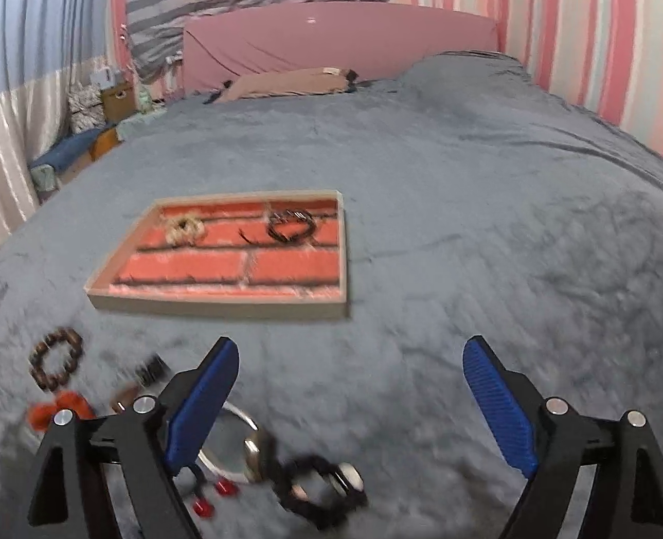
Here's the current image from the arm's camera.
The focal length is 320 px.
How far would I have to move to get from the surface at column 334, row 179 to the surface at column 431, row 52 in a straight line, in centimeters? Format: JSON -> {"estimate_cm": 151}
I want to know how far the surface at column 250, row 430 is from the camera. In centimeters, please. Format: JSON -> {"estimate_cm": 24}
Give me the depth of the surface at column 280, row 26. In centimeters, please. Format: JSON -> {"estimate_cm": 146}
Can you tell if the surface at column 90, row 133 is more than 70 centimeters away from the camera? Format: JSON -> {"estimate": true}
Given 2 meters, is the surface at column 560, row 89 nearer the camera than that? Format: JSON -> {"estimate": true}
